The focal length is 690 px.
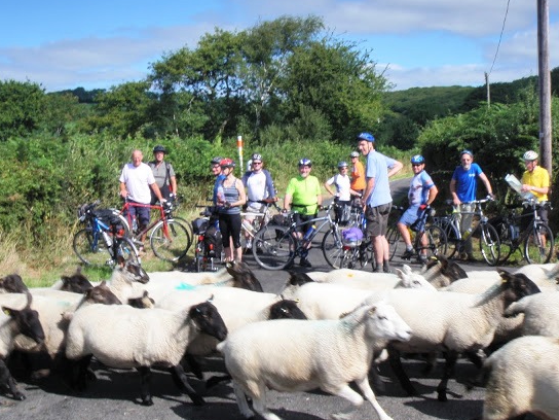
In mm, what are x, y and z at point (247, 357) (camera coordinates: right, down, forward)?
(-270, 1230, 5765)

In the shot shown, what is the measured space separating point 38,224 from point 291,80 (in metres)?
49.2

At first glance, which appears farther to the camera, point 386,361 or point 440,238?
point 440,238

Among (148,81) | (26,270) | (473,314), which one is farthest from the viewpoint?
(148,81)

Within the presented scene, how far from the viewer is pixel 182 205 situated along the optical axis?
22640 mm

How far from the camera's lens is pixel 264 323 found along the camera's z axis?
20.0 feet

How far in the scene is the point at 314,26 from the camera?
214 feet

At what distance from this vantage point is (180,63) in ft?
198

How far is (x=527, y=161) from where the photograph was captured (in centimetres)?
1304

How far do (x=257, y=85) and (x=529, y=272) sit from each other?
182 ft

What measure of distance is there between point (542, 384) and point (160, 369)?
4345mm

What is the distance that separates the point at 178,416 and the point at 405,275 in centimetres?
314

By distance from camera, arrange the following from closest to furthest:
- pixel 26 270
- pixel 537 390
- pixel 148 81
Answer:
pixel 537 390 → pixel 26 270 → pixel 148 81

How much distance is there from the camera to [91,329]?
680 centimetres

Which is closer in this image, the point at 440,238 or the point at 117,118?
the point at 440,238

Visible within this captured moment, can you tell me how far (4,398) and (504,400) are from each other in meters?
4.84

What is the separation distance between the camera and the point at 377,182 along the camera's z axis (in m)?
11.2

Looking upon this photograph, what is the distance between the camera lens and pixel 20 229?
13.8m

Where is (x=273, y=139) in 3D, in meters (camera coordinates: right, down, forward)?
(-0.47, -5.81, 57.27)

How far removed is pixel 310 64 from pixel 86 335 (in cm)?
5694

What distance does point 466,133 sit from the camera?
1993 cm

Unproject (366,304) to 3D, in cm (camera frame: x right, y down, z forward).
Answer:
(85, 92, 679)

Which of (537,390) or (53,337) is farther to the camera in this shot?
(53,337)
